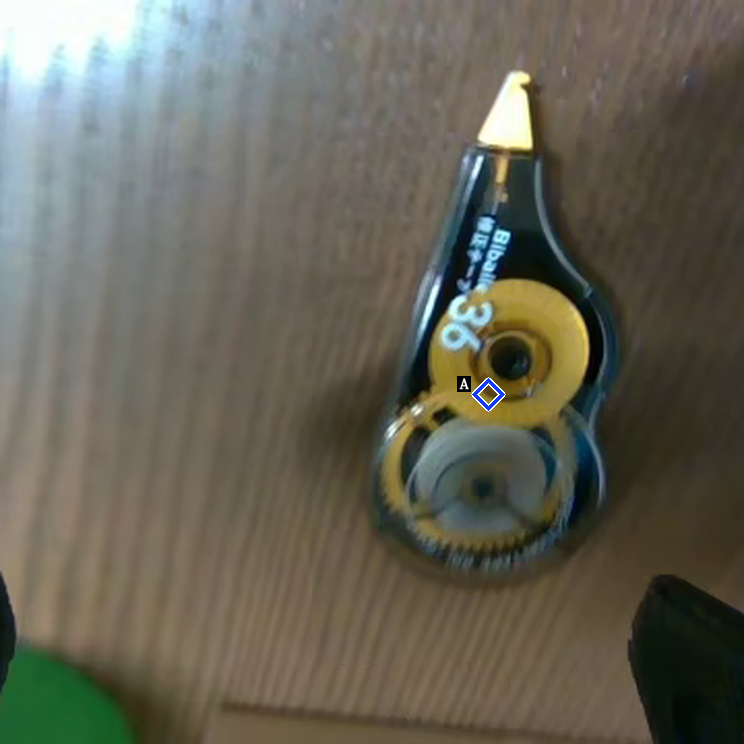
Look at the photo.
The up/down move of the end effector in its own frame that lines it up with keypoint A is 1.0cm up.
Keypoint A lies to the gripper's right.
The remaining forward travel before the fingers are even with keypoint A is 4.6cm.
